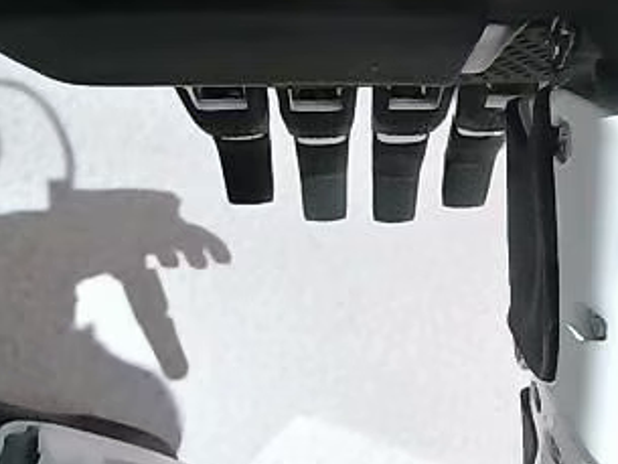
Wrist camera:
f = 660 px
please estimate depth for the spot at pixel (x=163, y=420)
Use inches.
From the lens, the spot at pixel (x=163, y=420) is about 22.0 in away.
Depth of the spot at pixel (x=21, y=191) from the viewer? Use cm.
The camera sees the spot at pixel (x=21, y=191) at a depth of 54.2 cm.
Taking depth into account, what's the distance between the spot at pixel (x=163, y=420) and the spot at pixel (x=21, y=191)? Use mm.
The actual distance between the spot at pixel (x=163, y=420) and the spot at pixel (x=21, y=191) is close to 216 mm.
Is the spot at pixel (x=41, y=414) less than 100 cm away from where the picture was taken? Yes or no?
yes
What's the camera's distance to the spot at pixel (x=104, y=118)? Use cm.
From the viewpoint of this photo, the spot at pixel (x=104, y=118) is 57.5 cm away.
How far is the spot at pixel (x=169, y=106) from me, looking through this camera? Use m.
From the lens, the spot at pixel (x=169, y=106) is about 0.596 m away.
